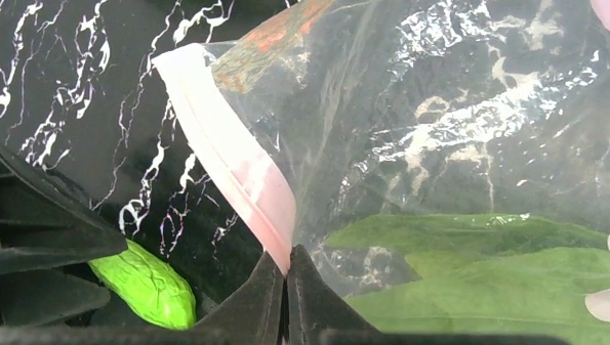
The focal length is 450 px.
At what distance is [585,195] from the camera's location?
0.26m

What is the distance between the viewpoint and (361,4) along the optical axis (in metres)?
0.31

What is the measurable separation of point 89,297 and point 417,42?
31.0 cm

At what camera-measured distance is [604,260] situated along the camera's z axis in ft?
0.83

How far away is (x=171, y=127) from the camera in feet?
1.24

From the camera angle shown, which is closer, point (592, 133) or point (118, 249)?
point (592, 133)

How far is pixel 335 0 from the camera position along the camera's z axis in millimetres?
316

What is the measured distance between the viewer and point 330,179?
0.30 meters

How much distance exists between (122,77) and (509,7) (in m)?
0.31

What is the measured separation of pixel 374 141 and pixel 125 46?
24.8cm

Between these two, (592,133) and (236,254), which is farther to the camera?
(236,254)

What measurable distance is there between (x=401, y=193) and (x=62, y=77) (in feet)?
1.14

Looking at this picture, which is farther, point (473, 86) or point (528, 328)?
point (473, 86)

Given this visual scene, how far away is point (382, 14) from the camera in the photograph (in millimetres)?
304

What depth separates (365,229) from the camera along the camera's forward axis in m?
0.30

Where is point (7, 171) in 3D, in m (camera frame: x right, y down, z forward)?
(-0.188, -0.001, 0.274)

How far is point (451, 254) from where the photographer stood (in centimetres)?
27.9

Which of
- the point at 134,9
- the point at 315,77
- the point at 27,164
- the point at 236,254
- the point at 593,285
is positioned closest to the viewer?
the point at 593,285

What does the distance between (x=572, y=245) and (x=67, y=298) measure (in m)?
0.35

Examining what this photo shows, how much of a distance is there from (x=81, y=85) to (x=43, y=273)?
0.605 feet

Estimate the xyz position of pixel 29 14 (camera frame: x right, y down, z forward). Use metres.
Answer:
(-0.283, -0.162, 0.453)

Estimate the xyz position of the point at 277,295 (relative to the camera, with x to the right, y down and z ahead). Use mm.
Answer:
(-6, 28, 100)

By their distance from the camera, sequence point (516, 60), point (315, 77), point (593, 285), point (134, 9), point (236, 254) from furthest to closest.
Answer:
point (134, 9) → point (236, 254) → point (315, 77) → point (516, 60) → point (593, 285)
